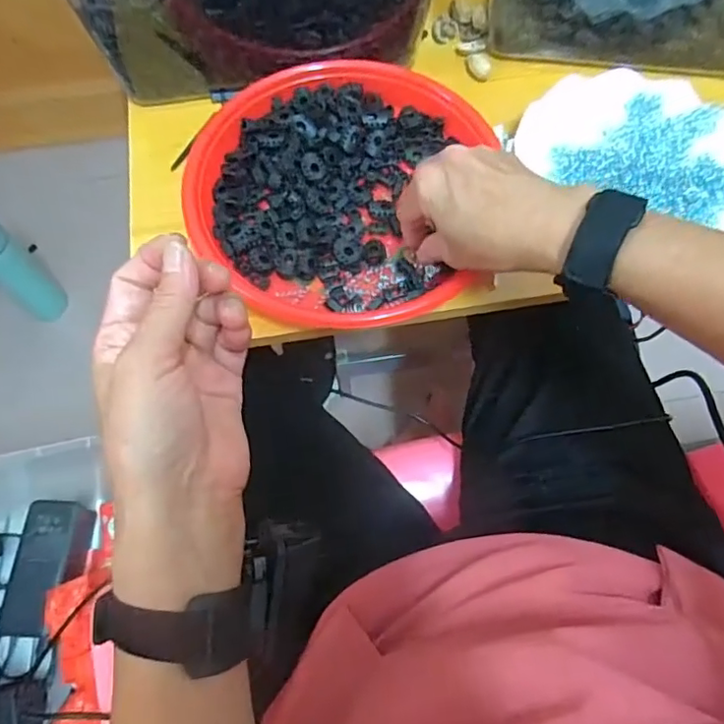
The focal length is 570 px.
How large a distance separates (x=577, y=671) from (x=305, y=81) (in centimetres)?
45.7

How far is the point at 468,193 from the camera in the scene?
33.0 cm

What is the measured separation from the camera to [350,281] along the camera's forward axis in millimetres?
419

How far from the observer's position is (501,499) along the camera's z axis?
47.7cm

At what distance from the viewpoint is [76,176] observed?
3.718 ft

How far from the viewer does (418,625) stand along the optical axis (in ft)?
1.138

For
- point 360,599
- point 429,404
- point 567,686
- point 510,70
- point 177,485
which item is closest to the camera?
point 177,485

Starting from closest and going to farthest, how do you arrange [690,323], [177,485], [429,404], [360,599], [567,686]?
[177,485] < [567,686] < [690,323] < [360,599] < [429,404]

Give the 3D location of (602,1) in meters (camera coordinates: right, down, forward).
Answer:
(0.216, -0.324, 0.514)

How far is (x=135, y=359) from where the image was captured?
0.771 feet

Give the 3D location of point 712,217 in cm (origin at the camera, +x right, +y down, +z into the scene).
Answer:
(26.3, -10.8, 42.9)

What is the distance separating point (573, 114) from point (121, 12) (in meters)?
0.362

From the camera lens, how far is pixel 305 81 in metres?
0.477

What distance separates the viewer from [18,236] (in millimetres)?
1135

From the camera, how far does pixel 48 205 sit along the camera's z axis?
113.5 centimetres

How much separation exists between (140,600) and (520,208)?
0.267 metres

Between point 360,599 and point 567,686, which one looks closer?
point 567,686

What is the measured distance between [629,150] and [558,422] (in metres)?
0.227

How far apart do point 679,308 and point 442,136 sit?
0.260 m

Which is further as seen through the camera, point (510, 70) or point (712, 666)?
point (510, 70)

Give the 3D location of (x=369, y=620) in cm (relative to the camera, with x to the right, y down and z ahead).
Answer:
(0.5, 16.2, 35.9)

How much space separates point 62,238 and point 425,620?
3.705ft

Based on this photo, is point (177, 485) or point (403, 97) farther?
point (403, 97)
